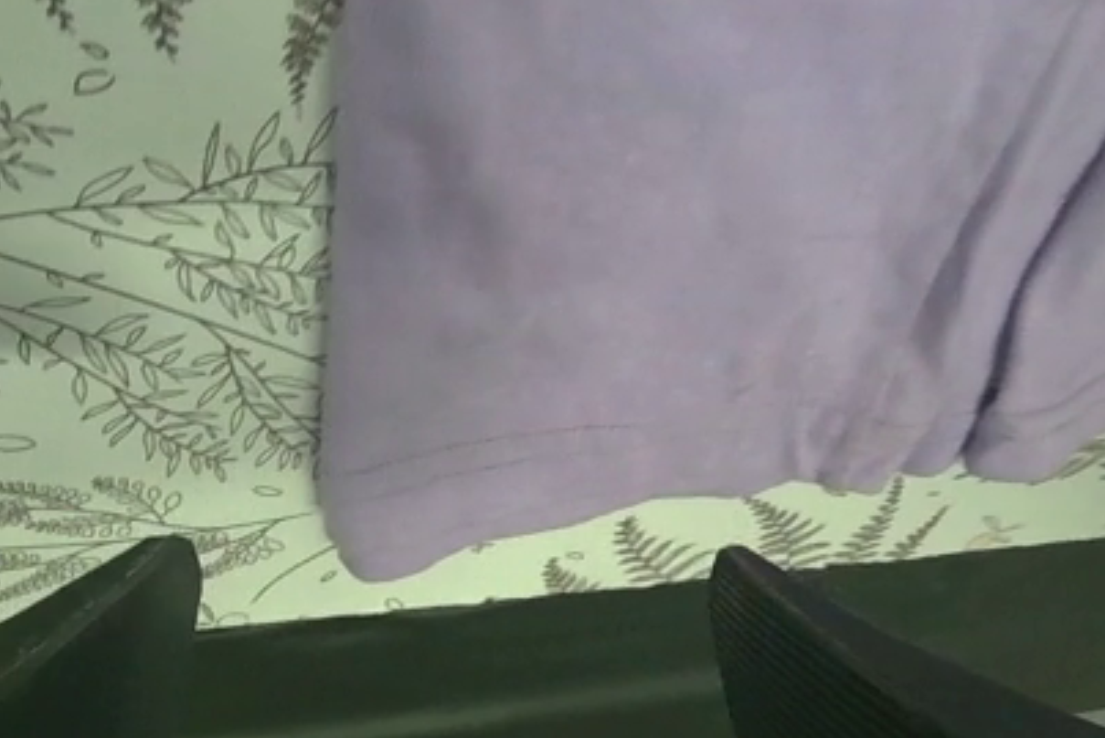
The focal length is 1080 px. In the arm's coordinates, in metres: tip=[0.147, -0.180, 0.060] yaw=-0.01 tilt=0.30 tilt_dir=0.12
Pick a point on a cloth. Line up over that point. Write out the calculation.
Cloth: pixel (738, 64)
Spot straight below the gripper: (363, 338)
Gap right in the picture ~ 0.060 m
Gap up in the picture ~ 0.042 m
Picture right, in the arm's axes = (cos(yaw), sin(yaw)) = (cos(-0.01), sin(-0.01)) = (1.000, -0.010)
Picture up, in the arm's axes = (-sin(yaw), cos(yaw)) = (0.010, 1.000)
Move = gap right * picture right + gap up * picture up = 0.060 * (1.000, -0.010) + 0.042 * (0.010, 1.000) = (0.060, 0.041) m
Target = tip + move = (0.147, -0.180) + (0.060, 0.041) = (0.207, -0.139) m
Length of the move = sqrt(0.060**2 + 0.041**2) = 0.073 m
Lined up already (within 0.02 m)? 0.073 >= 0.02, so no
